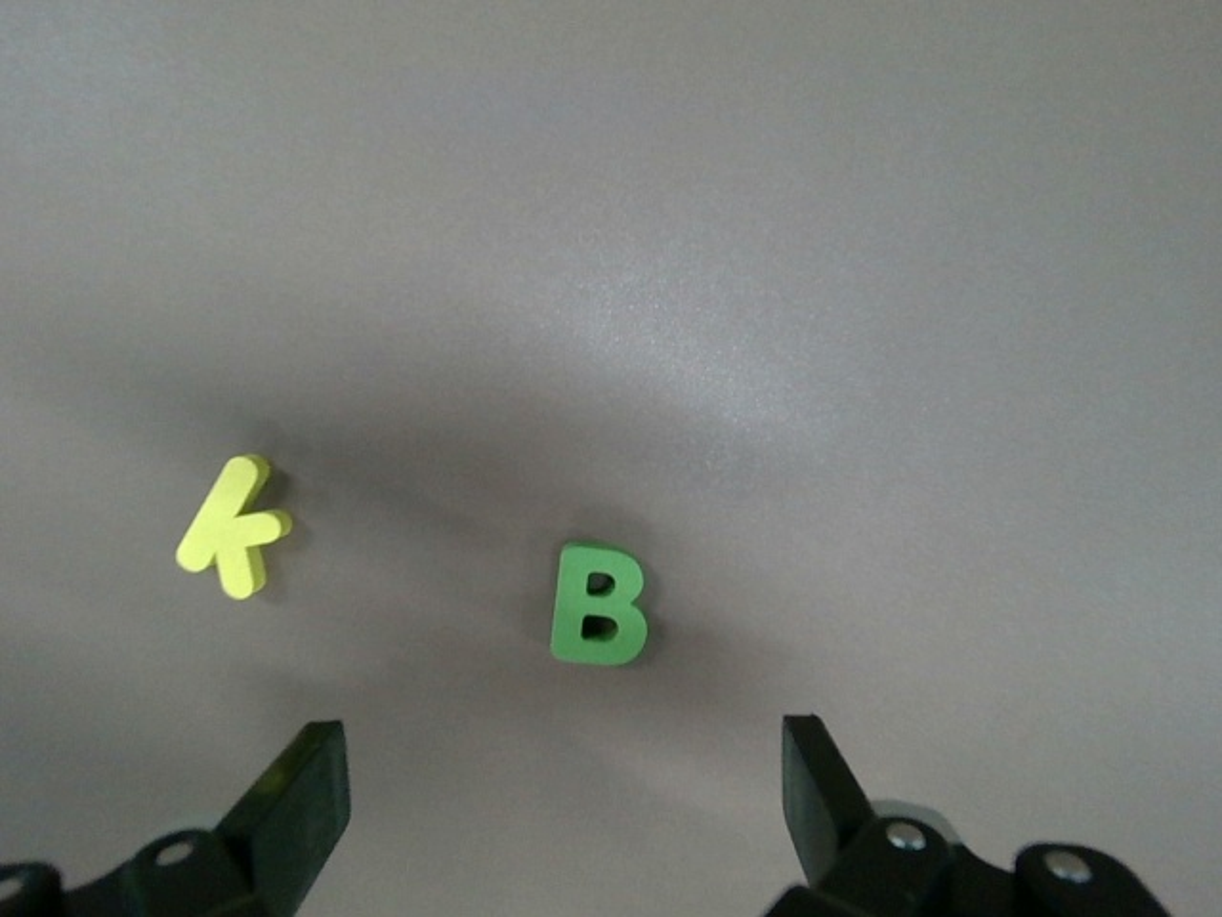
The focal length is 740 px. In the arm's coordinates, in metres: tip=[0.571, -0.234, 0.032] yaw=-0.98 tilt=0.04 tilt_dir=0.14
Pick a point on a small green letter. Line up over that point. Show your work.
Small green letter: pixel (600, 629)
Where the gripper would land: (571, 669)
Gap right in the picture ≈ 0.007 m
Gap up in the picture ≈ 0.012 m
Picture right, in the arm's axes = (cos(yaw), sin(yaw)) = (cos(-0.98), sin(-0.98)) = (0.557, -0.830)
Picture up, in the arm's axes = (-sin(yaw), cos(yaw)) = (0.830, 0.557)
Move = gap right × picture right + gap up × picture up = 0.007 × (0.557, -0.830) + 0.012 × (0.830, 0.557) = (0.014, 0.001) m
New position = tip + move = (0.571, -0.234) + (0.014, 0.001) = (0.585, -0.233) m
Distance to move = √(0.014² + 0.001²) = 0.014 m
Lined up to begin with (within 0.02 m)? 0.014 < 0.02, so yes
